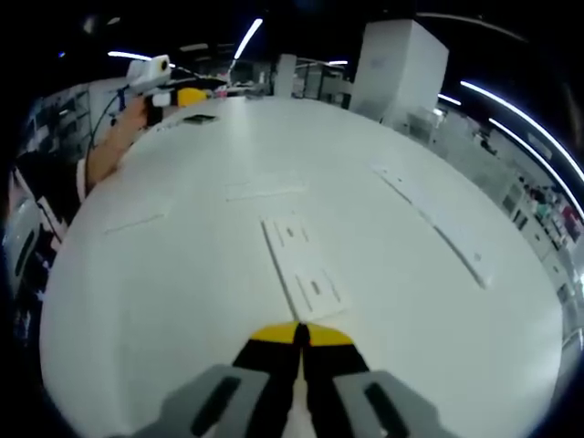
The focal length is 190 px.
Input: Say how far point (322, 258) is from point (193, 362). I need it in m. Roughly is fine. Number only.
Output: 0.13
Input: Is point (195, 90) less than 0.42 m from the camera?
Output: Yes
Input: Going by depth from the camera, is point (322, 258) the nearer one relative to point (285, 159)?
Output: Yes
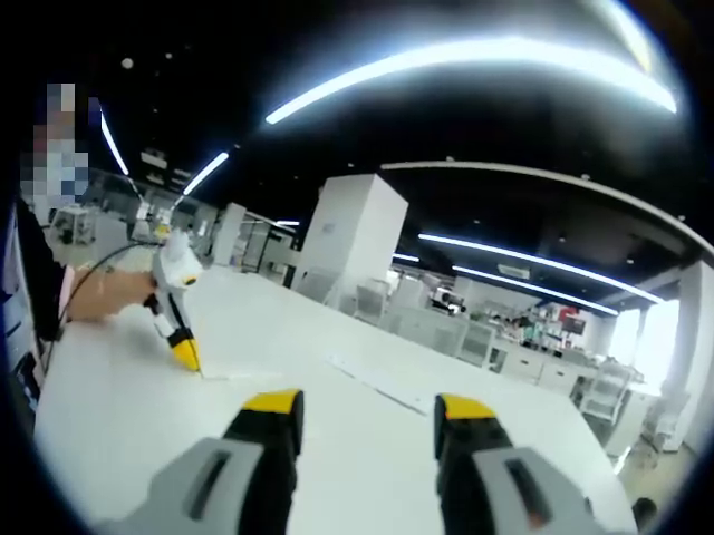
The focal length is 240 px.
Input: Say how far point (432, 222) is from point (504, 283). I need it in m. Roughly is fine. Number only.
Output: 2.15
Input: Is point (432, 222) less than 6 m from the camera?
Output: Yes
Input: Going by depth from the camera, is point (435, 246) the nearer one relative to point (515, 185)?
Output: No
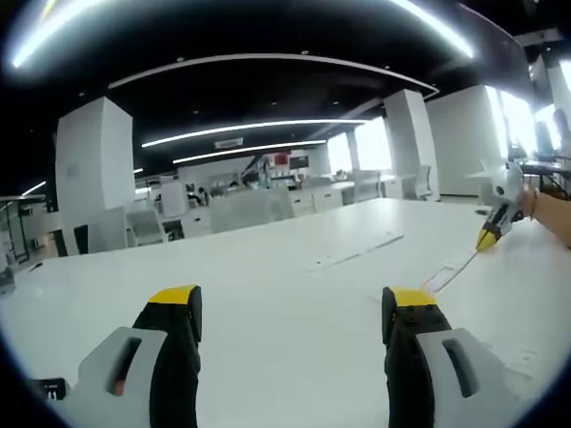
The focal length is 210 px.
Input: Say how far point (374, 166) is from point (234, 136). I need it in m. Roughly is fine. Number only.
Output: 3.55
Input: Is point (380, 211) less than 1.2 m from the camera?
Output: Yes
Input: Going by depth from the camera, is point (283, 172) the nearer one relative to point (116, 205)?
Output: No
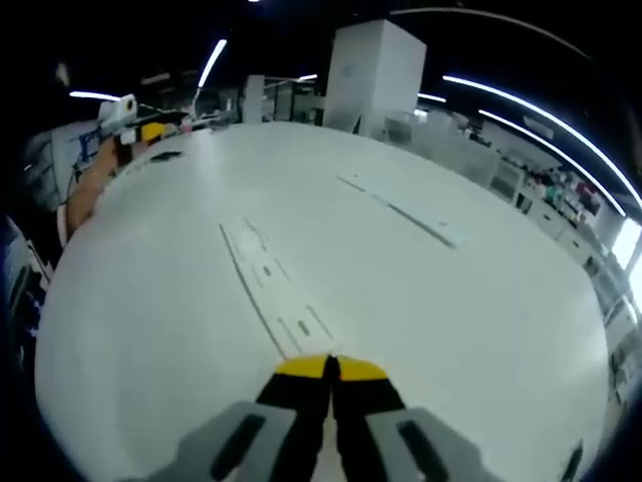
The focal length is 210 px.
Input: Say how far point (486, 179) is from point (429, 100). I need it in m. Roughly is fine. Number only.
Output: 5.85
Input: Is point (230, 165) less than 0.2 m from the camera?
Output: No
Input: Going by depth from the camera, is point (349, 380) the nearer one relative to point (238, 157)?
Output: Yes
